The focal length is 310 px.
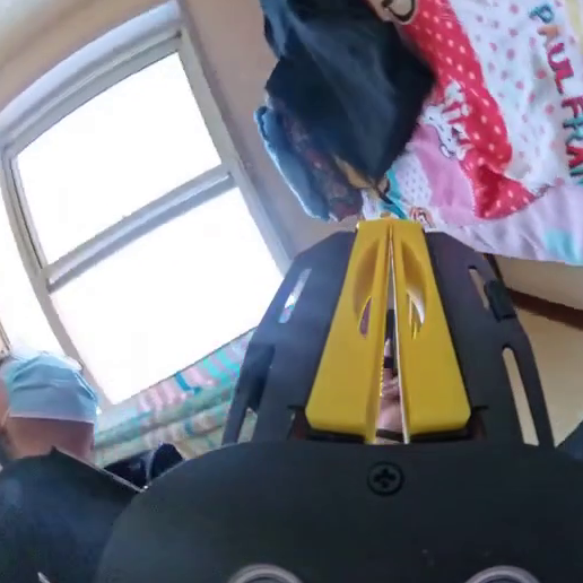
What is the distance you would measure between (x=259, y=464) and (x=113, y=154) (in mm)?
1427

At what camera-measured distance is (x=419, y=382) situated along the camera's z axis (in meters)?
0.066

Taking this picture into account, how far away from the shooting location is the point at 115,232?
46.99 inches

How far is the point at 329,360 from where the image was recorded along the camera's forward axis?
7.5 centimetres

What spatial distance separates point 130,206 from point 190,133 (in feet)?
1.199

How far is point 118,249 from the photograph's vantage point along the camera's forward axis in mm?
1208

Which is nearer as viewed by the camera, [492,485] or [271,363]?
[492,485]

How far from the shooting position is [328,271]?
0.096 meters

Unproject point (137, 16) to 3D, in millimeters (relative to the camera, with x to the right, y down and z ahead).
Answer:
(-760, -1079, 961)

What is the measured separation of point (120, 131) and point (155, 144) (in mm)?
192

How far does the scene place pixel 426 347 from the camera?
0.071 m

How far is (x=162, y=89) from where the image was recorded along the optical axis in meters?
1.073

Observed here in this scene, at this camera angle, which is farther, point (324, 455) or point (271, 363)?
point (271, 363)

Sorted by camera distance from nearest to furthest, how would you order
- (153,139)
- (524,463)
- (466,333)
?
(524,463) → (466,333) → (153,139)

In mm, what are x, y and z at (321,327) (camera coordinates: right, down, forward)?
(8, 9, 82)

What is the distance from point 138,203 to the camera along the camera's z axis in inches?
46.00

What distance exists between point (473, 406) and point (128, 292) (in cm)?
137.0

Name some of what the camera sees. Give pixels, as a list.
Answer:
- black pants (346, 71)
